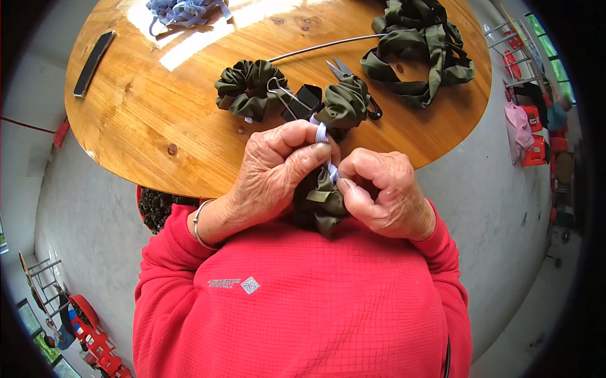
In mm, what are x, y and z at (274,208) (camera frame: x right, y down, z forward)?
(-13, 17, 157)

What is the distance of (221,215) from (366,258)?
0.15 meters

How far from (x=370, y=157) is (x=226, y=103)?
0.524 ft

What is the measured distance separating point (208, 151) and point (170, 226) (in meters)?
0.11

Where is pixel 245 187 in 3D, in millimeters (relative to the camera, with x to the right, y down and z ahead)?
(-36, 0, 155)

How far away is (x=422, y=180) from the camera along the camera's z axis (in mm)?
962

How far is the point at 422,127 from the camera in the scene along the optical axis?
22.9 centimetres

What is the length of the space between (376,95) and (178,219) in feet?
0.99

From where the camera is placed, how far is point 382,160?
0.14 m

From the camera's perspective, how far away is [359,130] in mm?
231

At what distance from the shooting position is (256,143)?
15.3 cm

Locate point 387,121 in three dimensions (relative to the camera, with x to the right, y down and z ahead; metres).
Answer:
(0.133, -0.091, 0.230)

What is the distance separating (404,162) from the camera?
5.30 inches

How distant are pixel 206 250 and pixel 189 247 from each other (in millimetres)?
22

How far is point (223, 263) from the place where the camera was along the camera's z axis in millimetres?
180

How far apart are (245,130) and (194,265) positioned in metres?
0.18

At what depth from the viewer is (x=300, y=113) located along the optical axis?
0.21 metres

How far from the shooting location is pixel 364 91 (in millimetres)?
163
